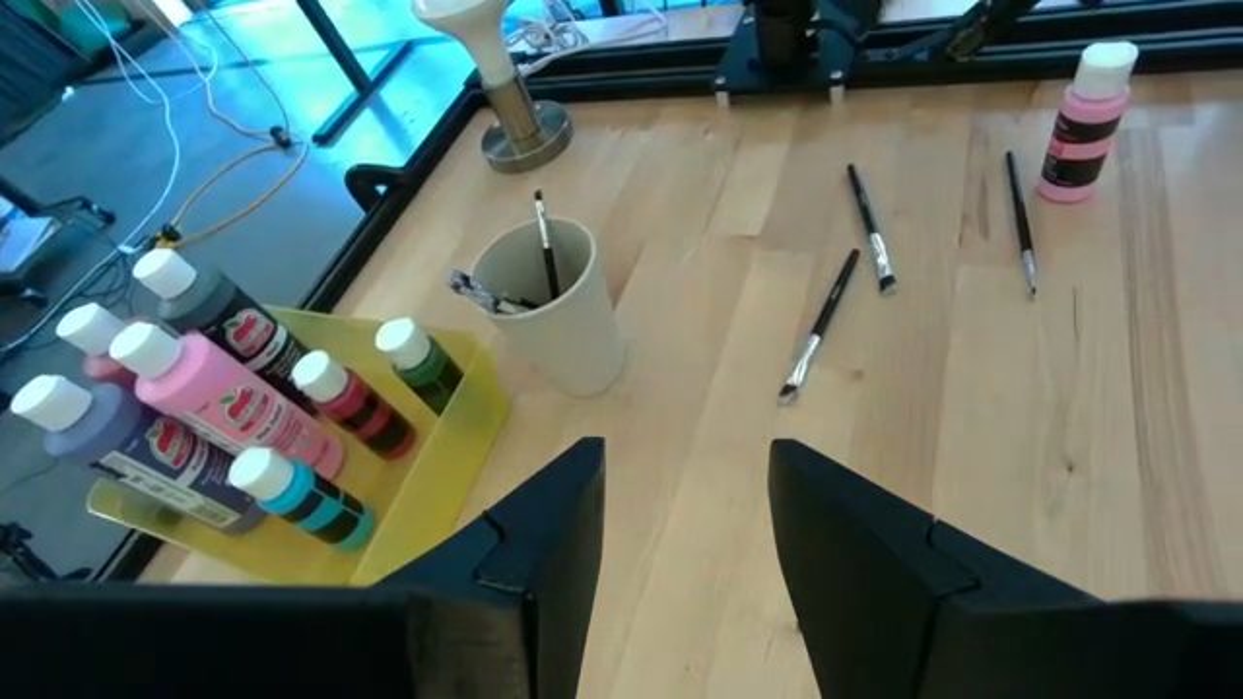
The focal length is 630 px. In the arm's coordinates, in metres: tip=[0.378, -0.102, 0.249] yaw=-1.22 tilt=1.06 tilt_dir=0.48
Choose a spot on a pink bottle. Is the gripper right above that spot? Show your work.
Pink bottle: at (1084, 127)
Going straight down, the gripper lands: below the image
Gap right in the image ≈ 0.240 m
Gap up in the image ≈ 0.300 m
Image right, in the arm's axes = (cos(yaw), sin(yaw)) = (cos(-1.22), sin(-1.22)) = (0.344, -0.939)
Image up, in the arm's axes = (-sin(yaw), cos(yaw)) = (0.939, 0.344)
Move = gap right × image right + gap up × image up = 0.240 × (0.344, -0.939) + 0.300 × (0.939, 0.344) = (0.364, -0.122) m
Target = tip + move = (0.378, -0.102) + (0.364, -0.122) = (0.742, -0.224) m
Length of the move = √(0.364² + (-0.122)²) = 0.384 m
Lined up (within 0.02 m)? 0.384 ≥ 0.02, so no
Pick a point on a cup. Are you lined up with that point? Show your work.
Cup: at (552, 307)
Going straight down, the gripper lands: below the image
Gap right in the image ≈ -0.089 m
Gap up in the image ≈ 0.193 m
Image right, in the arm's axes = (cos(yaw), sin(yaw)) = (cos(-1.22), sin(-1.22)) = (0.344, -0.939)
Image up, in the arm's axes = (-sin(yaw), cos(yaw)) = (0.939, 0.344)
Move = gap right × image right + gap up × image up = -0.089 × (0.344, -0.939) + 0.193 × (0.939, 0.344) = (0.151, 0.150) m
Target = tip + move = (0.378, -0.102) + (0.151, 0.150) = (0.529, 0.048) m
Length of the move = √(0.151² + 0.150²) = 0.213 m
Lined up (within 0.02 m)? 0.213 ≥ 0.02, so no
